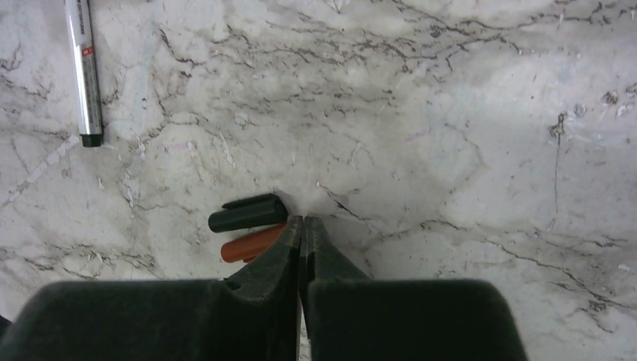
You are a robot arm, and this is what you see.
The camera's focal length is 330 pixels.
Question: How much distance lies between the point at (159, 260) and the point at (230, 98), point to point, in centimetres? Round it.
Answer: about 11 centimetres

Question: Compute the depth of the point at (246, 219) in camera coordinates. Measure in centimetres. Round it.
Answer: about 16 centimetres

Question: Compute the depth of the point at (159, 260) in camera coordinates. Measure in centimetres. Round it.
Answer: about 19 centimetres

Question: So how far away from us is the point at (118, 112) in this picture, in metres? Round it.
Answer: about 0.18 metres

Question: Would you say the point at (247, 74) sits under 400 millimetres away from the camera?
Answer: yep

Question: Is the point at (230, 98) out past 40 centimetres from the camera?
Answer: nope

